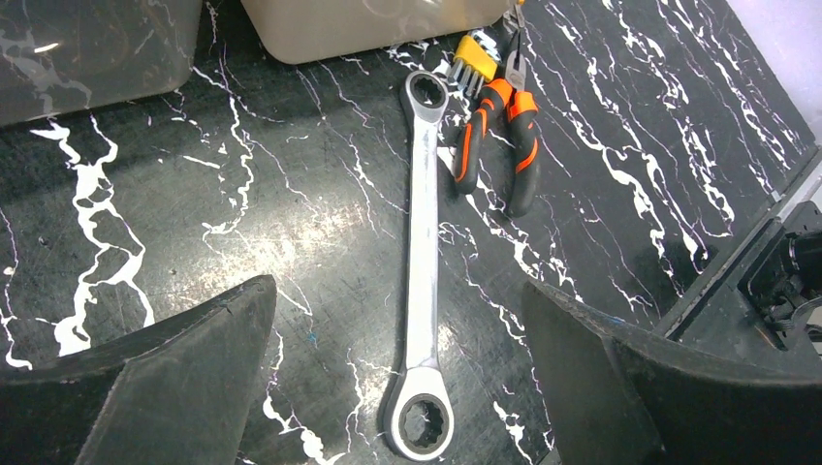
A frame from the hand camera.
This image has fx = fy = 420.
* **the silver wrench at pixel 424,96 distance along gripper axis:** 17.0 cm.
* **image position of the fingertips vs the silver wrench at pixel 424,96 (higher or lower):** Lower.
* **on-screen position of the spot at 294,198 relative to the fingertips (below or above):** Above.
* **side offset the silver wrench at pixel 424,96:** Right: 1.6 cm.
